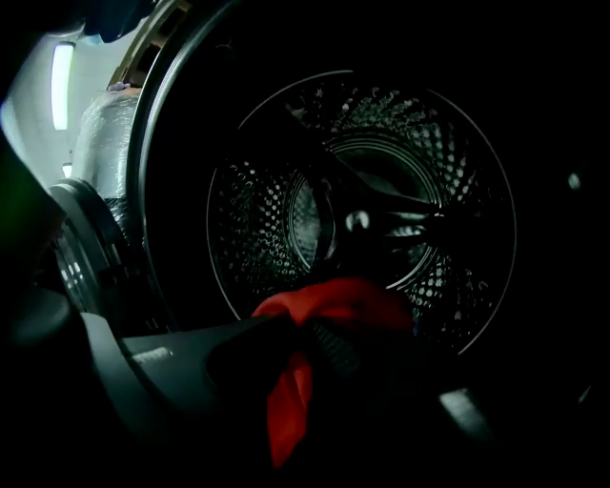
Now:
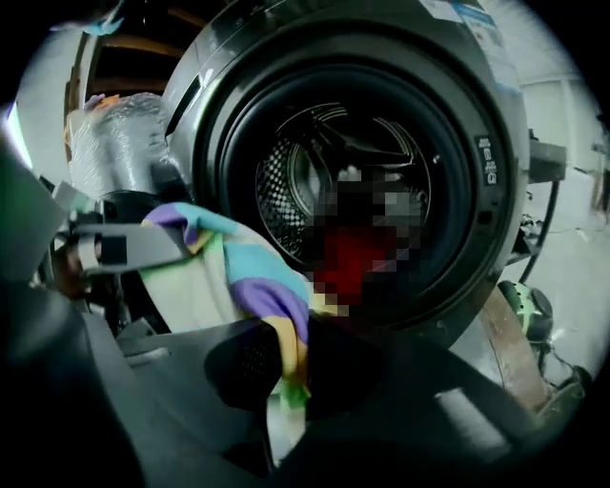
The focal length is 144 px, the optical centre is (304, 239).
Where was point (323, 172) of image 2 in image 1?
[327, 215]
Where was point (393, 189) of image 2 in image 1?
[415, 245]
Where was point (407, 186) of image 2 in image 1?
[434, 243]
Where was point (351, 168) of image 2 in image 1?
[361, 214]
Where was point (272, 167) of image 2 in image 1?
[265, 199]
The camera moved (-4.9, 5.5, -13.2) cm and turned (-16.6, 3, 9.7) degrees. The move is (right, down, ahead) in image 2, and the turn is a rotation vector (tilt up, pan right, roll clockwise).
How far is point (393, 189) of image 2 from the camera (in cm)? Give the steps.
Same point in image 1: (415, 245)
Lens distortion: too large to triangulate
Depth ~ 48.8 cm
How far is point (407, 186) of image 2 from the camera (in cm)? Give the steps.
Same point in image 1: (434, 243)
Lens distortion: too large to triangulate
Depth ~ 45.8 cm
